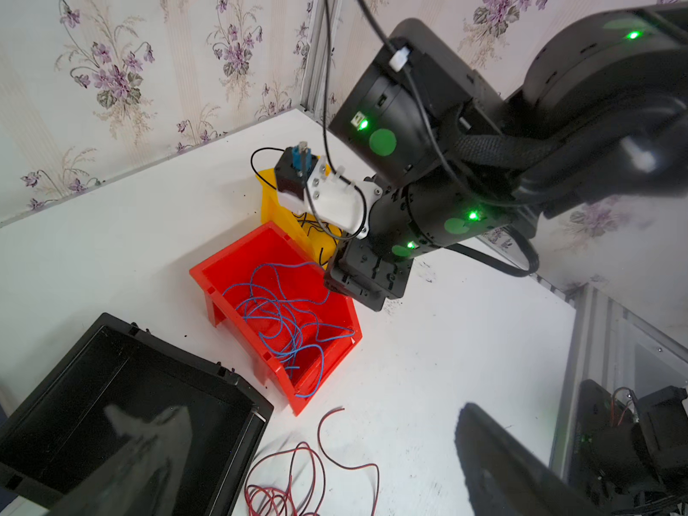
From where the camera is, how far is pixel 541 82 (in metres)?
0.148

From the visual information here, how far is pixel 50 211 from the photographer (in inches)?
14.60

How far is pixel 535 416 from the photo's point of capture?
0.420 metres

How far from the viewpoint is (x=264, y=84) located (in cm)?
61.5

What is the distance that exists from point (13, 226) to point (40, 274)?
8.7 centimetres

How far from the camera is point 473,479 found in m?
0.090

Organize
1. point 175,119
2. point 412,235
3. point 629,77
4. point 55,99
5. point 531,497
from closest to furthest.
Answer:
point 531,497
point 629,77
point 412,235
point 55,99
point 175,119

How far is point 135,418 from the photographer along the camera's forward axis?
0.278m

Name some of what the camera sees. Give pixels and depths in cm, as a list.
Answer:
- black bin [185, 357]: 25.5 cm

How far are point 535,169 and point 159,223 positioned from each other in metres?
0.453

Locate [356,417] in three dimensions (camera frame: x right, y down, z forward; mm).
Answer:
(13, 177, 348)

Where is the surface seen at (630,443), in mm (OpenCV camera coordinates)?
(330, 202, 364)

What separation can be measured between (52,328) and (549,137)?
18.28 inches

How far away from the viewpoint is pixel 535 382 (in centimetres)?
45.2

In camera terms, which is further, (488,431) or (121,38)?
(121,38)

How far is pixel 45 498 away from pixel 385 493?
11.39 inches

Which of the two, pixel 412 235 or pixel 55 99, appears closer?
pixel 412 235

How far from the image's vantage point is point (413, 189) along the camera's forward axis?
203mm
